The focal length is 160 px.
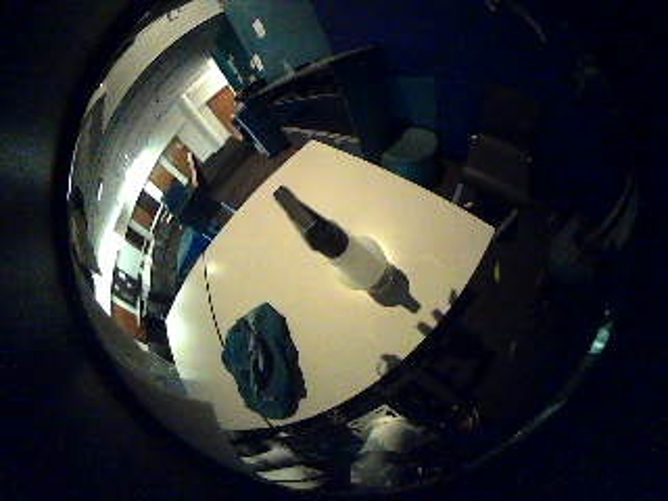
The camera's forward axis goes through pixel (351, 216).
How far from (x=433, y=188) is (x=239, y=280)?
1480mm

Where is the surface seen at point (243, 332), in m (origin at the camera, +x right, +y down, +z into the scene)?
(-0.285, 0.310, 0.275)

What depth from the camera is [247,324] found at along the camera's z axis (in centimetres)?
30.8

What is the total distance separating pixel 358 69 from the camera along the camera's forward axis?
0.813 m

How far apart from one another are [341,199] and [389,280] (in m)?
0.279

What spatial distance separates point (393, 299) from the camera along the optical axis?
0.971ft

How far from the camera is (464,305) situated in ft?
2.676

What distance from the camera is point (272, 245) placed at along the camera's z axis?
0.475 meters

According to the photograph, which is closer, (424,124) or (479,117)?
(479,117)

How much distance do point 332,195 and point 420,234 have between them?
0.292 metres

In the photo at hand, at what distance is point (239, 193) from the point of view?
96.16 inches

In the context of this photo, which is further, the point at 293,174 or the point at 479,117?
the point at 479,117

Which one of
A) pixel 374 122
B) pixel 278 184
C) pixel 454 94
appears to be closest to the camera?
pixel 278 184

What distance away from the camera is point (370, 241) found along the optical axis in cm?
22.9

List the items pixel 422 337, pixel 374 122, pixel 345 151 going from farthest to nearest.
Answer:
pixel 345 151, pixel 374 122, pixel 422 337

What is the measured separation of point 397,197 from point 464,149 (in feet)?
4.003

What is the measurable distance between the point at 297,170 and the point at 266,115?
2249 millimetres

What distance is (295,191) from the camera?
22.85 inches

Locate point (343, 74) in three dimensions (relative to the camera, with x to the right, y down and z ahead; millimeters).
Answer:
(-72, -827, 757)

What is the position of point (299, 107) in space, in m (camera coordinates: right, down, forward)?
(-0.804, -1.492, 1.943)

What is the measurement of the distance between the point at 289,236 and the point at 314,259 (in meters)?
0.130

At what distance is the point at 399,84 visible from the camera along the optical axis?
103.2cm

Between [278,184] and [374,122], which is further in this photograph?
[374,122]
